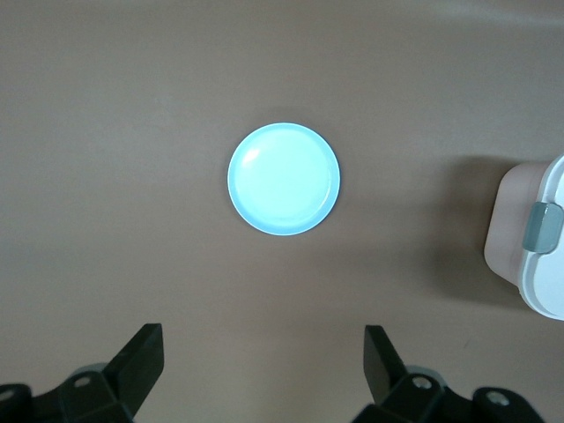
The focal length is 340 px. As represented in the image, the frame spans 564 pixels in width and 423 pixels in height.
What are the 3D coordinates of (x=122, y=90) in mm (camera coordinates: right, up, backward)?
(-269, 208, -565)

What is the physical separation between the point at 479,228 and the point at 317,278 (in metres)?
0.297

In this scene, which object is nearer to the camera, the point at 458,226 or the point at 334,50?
the point at 334,50

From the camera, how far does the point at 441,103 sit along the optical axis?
566 mm

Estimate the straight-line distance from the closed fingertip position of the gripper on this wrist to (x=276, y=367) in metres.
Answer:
0.515

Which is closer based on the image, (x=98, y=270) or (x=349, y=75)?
(x=349, y=75)

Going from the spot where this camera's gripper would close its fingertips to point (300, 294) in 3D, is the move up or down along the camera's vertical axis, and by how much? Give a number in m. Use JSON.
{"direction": "down", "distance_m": 0.080}

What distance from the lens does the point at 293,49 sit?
556mm

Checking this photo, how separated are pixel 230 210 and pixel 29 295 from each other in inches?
15.73

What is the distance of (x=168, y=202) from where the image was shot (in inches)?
23.20

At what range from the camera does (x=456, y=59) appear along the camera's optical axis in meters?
0.557

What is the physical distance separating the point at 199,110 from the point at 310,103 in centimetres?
18.5

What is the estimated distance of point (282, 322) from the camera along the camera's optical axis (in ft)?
2.028

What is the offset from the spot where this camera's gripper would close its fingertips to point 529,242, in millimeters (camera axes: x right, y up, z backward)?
(331, 26, -280)

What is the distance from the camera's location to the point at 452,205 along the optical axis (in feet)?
1.932

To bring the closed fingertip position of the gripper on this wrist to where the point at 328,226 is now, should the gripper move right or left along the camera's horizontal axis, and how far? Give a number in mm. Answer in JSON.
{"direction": "right", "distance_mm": 86}

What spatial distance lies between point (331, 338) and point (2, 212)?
2.048ft

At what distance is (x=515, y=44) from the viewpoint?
1.815ft

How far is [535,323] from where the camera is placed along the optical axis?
617 millimetres

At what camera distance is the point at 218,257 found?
0.602 meters

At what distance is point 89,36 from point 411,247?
0.647 meters

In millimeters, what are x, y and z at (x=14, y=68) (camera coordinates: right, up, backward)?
(-446, 243, -560)

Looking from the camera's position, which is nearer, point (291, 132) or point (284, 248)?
point (291, 132)

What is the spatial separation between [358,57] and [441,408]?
0.562m

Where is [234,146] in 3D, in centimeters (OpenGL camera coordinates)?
(-8.4, 11.6, -57.7)
